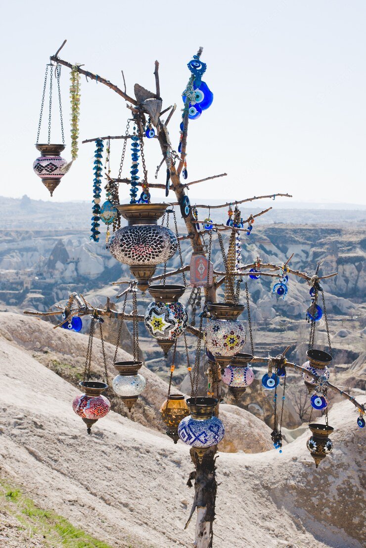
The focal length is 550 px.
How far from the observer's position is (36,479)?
27.7 feet

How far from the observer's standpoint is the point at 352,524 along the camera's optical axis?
1034 centimetres

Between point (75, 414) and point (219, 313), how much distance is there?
6.45 metres

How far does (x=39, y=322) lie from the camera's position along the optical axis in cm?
1838

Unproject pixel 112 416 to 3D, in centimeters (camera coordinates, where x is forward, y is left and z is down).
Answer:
(1414, 180, 366)

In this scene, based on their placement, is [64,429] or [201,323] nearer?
[201,323]

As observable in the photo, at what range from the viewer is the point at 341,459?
11203 mm

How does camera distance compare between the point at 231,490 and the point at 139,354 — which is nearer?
the point at 231,490

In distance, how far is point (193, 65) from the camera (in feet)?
19.6

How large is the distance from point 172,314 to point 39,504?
3.91 metres

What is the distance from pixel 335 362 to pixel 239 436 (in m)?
42.4

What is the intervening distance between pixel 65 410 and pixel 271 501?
15.1ft

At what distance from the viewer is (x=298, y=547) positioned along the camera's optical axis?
973 cm

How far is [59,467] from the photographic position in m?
9.18

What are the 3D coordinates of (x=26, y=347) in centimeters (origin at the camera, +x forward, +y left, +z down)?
(1714, 486, 229)

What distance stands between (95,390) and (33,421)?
4.08m

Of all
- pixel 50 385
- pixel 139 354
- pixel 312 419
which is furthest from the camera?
pixel 312 419

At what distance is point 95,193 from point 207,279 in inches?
62.6

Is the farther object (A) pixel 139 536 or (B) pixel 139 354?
(B) pixel 139 354

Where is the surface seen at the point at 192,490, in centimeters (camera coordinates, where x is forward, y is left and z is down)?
(1024, -17, 402)

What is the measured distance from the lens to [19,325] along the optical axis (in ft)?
57.7

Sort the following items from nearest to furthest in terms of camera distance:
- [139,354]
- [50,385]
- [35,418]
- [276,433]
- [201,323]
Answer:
[201,323], [276,433], [35,418], [50,385], [139,354]

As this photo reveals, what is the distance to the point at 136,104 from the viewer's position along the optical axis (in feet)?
19.8
